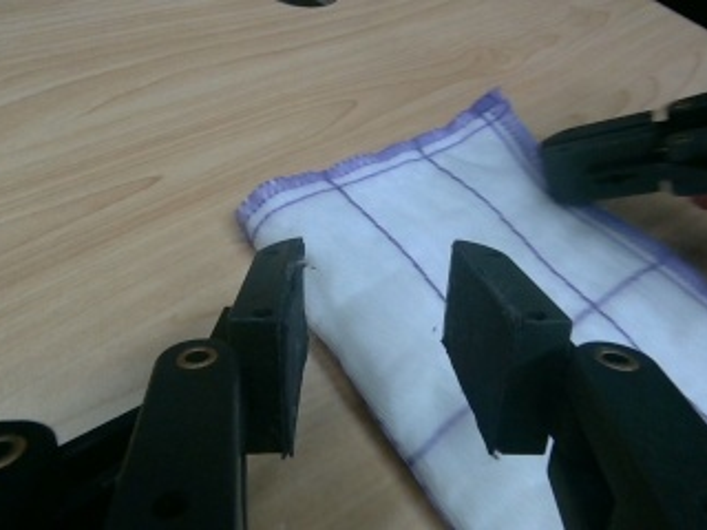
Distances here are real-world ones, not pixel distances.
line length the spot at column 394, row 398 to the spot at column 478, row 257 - 66 millimetres
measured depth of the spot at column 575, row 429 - 68 millimetres
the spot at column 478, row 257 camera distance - 90 millimetres
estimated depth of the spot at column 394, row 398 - 141 millimetres
